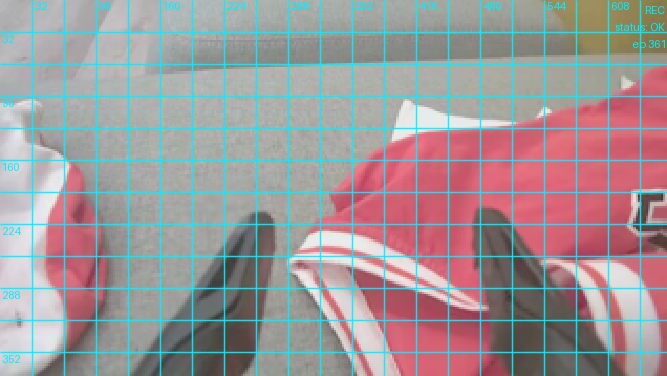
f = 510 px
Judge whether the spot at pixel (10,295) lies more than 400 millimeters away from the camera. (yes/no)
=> No
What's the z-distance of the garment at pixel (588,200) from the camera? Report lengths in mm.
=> 208 millimeters
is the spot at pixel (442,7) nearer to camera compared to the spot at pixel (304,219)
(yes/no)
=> No
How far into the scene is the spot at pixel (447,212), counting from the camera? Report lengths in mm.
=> 222 millimeters
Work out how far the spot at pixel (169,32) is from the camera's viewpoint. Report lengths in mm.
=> 607 millimeters
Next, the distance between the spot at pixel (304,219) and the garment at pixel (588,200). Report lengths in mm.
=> 133 millimeters
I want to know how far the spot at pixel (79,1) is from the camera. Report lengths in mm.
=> 1650 millimeters
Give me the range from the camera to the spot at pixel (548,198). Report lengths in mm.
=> 214 millimeters
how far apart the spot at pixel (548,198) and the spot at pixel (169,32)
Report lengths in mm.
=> 520 millimeters
